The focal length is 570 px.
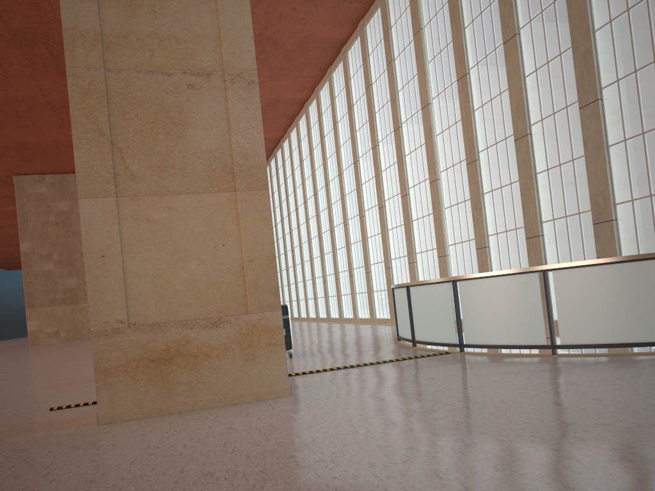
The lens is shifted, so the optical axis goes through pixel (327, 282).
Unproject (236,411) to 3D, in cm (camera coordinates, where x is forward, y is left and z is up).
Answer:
(865, 139, -197)

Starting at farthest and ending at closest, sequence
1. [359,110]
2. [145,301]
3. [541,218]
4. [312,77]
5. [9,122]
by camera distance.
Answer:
[9,122] > [312,77] > [359,110] > [541,218] > [145,301]

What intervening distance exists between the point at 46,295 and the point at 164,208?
5510cm

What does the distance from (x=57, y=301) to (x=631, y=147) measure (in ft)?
183

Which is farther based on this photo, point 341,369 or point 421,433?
point 341,369

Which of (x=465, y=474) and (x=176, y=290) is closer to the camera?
(x=465, y=474)

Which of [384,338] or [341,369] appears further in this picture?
[384,338]

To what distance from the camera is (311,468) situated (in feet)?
17.4

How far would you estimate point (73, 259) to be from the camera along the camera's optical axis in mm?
58624

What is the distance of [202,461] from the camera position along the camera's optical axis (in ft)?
19.5

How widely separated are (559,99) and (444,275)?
9.94 m

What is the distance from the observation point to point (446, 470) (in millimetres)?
4843

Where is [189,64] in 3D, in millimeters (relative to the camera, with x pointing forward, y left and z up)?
(9435, 2298, 3631)

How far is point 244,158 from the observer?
9.57 meters

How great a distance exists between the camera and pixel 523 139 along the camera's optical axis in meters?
19.6

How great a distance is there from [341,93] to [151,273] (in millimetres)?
31219

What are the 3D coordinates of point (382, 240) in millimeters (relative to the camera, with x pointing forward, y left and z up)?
(32628, -3189, 2453)

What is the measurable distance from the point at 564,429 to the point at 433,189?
21.5 metres

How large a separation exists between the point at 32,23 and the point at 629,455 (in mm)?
33748

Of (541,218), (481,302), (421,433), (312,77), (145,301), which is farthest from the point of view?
(312,77)

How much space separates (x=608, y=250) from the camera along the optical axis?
16.4m

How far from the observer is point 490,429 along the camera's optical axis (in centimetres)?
600

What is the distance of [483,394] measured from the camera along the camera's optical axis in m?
7.92
